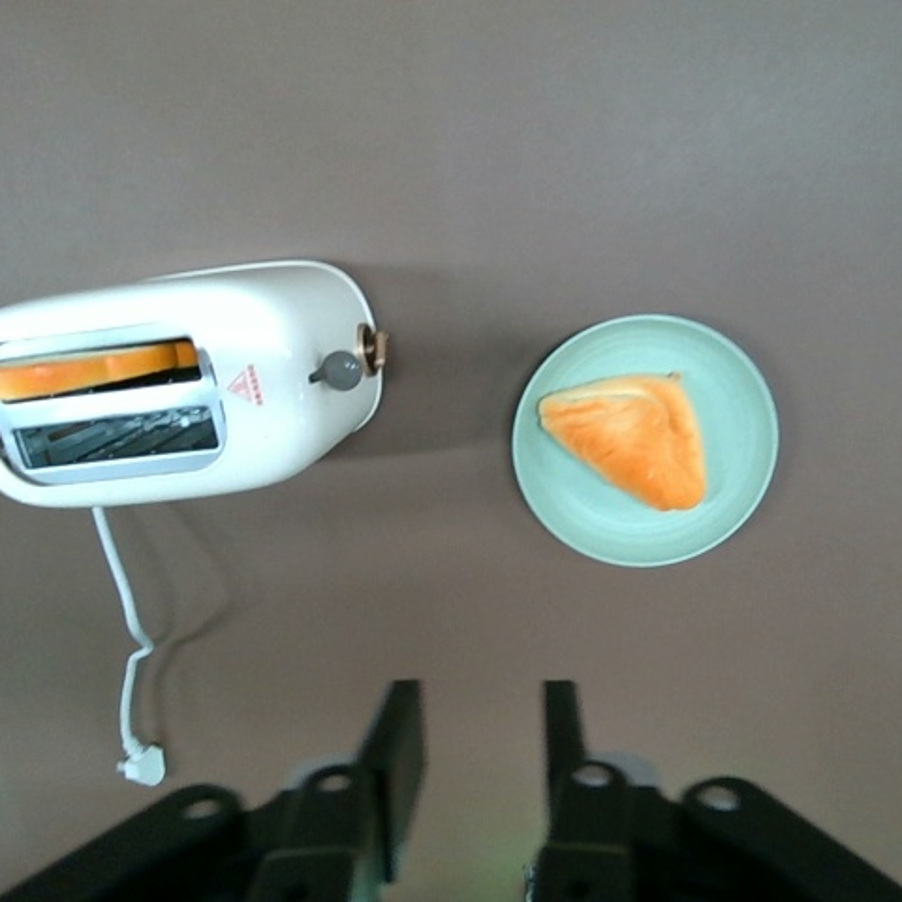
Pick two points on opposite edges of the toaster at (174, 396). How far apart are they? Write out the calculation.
Real size ≈ 13.0 cm
Endpoints: (155, 280), (191, 497)
Apparent size = sqrt((191 - 155)^2 + (497 - 280)^2) = 220 px
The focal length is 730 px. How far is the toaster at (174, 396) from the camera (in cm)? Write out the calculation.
Depth = focal length * real size / apparent size = 730 * 13.0 / 220 = 43.1 cm
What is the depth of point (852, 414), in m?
0.56
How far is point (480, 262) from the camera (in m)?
0.55
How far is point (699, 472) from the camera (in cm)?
56.5
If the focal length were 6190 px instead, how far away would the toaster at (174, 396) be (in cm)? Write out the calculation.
Depth = focal length * real size / apparent size = 6190 * 13.0 / 220 = 365.8 cm
